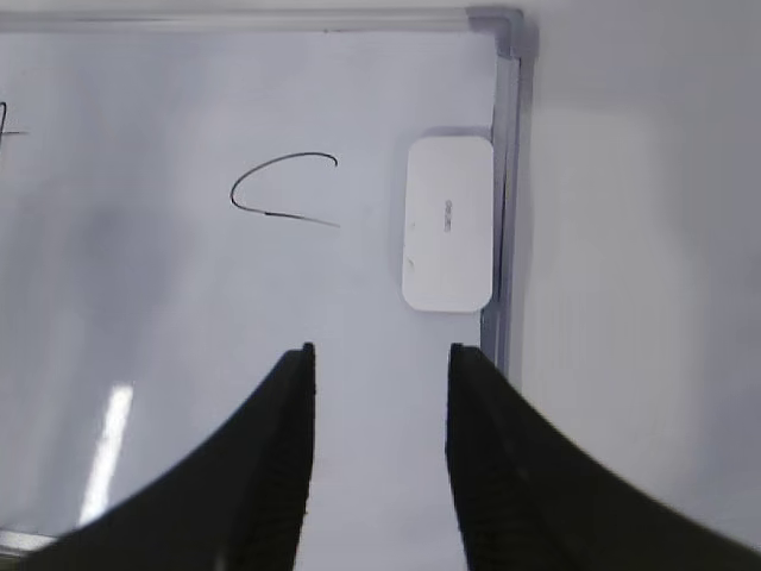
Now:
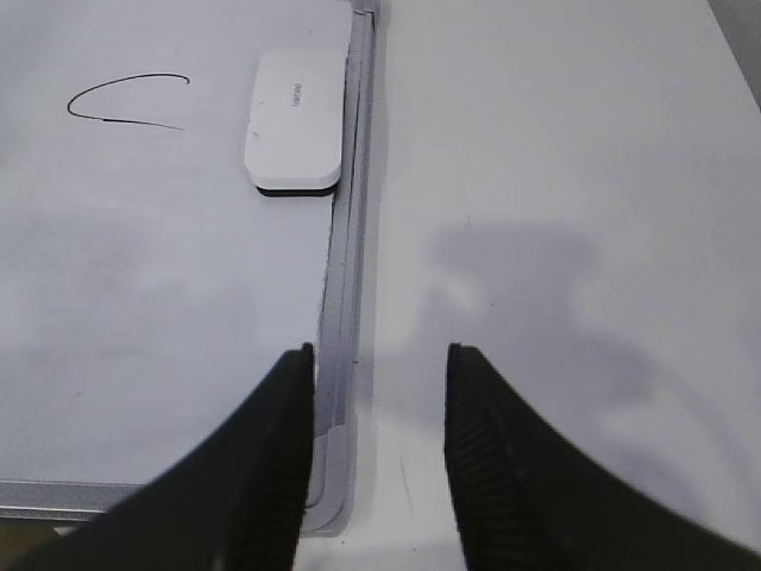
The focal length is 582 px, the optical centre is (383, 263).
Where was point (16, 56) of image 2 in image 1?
[174, 129]
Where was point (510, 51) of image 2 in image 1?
[675, 103]
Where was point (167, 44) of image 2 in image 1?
[311, 111]
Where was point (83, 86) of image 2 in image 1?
[242, 169]
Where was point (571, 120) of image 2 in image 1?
[734, 207]
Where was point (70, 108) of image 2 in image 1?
[233, 198]
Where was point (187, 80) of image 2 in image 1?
[335, 161]
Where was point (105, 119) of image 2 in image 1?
[266, 213]
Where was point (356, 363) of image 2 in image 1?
hidden
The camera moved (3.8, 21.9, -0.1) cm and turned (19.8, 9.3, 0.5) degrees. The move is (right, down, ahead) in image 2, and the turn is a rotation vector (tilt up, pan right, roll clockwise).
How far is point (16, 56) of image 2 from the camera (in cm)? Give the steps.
Same point in image 1: (174, 129)
Lens distortion: small
Corrected for the turn = (174, 129) rotated by (-19.8, -9.3, -0.5) degrees = (64, 333)
Disparity in y = 333 − 56 = 277 px
Pixels from centre = 333 − 263 = 70 px
Depth = (focal length × move down − pixels from centre × move ahead) / disparity = (582 × 21.9 − 70 × (-0.1)) / 277 = (12745.8 − (-7)) / 277 = 12752.8 / 277 = 46.0 cm
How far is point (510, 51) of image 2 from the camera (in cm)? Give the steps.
Same point in image 1: (675, 103)
Lens distortion: small
Corrected for the turn = (675, 103) rotated by (-19.8, -9.3, -0.5) degrees = (557, 310)
Disparity in y = 310 − 51 = 259 px
Pixels from centre = 310 − 263 = 47 px
Depth = (focal length × move down − pixels from centre × move ahead) / disparity = (582 × 21.9 − 47 × (-0.1)) / 259 = (12745.8 − (-4.7)) / 259 = 12750.5 / 259 = 49.2 cm
